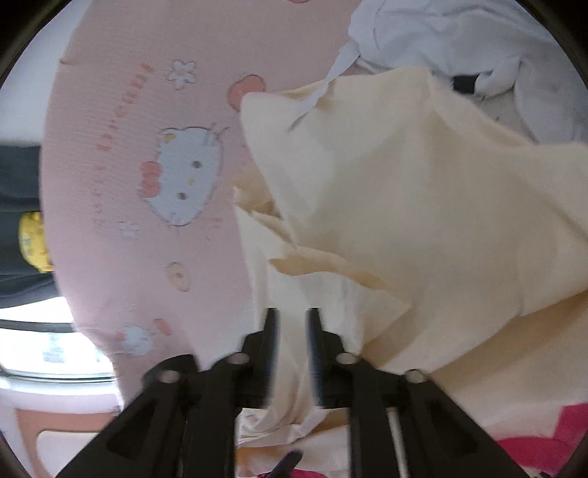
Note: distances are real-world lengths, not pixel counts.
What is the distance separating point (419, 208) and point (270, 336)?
117mm

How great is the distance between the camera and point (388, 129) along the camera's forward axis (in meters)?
0.13

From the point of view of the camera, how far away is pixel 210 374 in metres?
0.06

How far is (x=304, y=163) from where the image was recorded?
0.571ft

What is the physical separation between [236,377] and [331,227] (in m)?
0.13

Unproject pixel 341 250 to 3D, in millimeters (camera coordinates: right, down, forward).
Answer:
(35, 1, 162)

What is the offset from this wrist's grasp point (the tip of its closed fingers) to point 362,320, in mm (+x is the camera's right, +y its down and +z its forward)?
(42, 8, 2)

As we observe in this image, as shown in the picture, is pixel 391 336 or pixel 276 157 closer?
pixel 391 336

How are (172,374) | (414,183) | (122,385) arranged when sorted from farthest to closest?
(122,385) → (414,183) → (172,374)

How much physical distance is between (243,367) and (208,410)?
24mm

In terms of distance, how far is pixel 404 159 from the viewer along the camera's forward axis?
0.13 metres

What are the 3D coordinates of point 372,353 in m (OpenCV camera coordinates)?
(0.054, 0.071, 0.136)

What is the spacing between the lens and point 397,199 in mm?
137

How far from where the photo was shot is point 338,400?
65 mm

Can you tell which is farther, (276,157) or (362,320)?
(276,157)

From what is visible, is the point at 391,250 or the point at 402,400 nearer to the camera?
the point at 402,400

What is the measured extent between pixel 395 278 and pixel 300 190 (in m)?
0.10

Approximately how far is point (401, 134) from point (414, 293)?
10.8cm

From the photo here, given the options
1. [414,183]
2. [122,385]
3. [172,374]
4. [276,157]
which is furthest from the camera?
[122,385]

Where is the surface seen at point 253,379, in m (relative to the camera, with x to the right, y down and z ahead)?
(-0.014, 0.047, 0.071)

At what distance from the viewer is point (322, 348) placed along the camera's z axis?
0.08 metres

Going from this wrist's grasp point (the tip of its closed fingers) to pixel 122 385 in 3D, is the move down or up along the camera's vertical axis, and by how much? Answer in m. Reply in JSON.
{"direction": "down", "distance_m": 0.403}

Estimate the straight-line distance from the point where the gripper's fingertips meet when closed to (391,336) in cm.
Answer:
6.7

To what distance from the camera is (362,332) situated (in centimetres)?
13.1

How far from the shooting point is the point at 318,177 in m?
0.17

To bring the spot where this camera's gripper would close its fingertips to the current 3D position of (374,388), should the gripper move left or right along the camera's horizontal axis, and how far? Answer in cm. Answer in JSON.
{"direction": "right", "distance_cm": 2.4}
